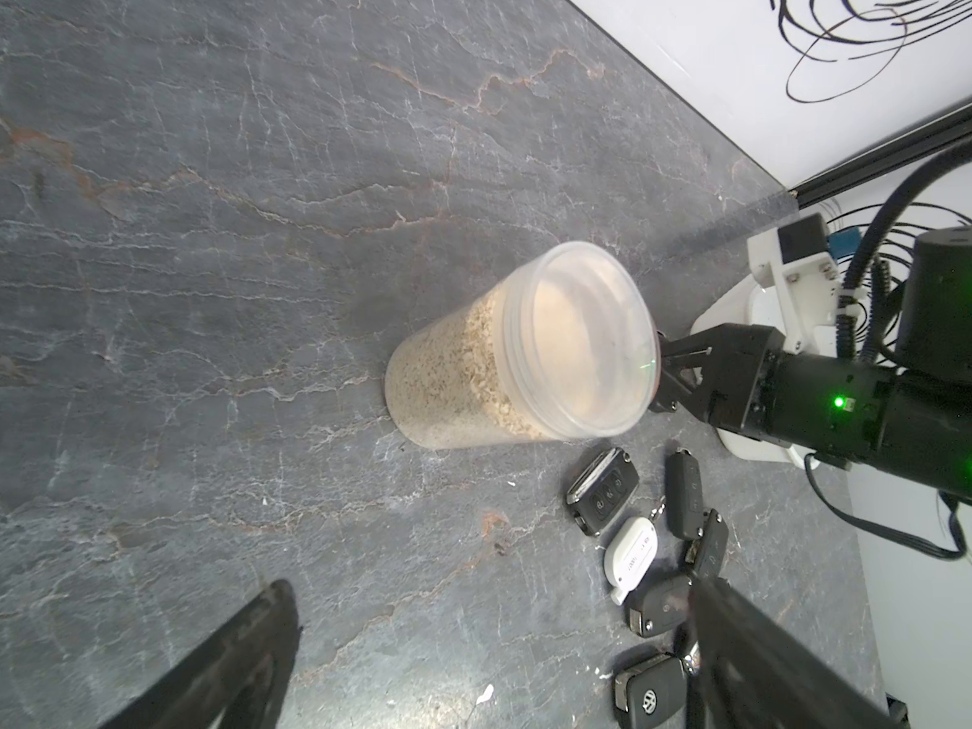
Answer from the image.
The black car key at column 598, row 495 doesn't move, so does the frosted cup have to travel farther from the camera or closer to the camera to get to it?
Farther.
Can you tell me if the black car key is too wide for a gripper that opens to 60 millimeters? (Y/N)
N.
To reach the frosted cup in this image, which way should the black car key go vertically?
Up.
